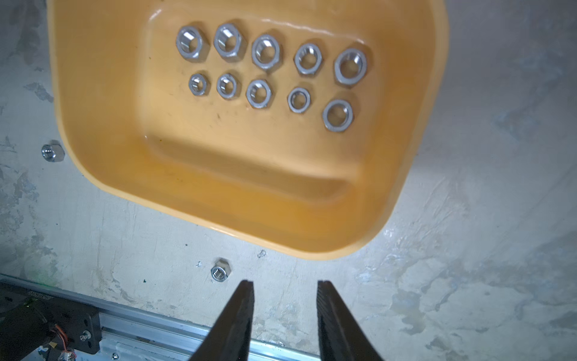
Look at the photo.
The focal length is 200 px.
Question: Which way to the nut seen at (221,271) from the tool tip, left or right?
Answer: left

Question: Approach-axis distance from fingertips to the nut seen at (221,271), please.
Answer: 3.9 inches

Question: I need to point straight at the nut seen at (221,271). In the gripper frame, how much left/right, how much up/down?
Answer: 2.9 inches left, 4.0 inches down

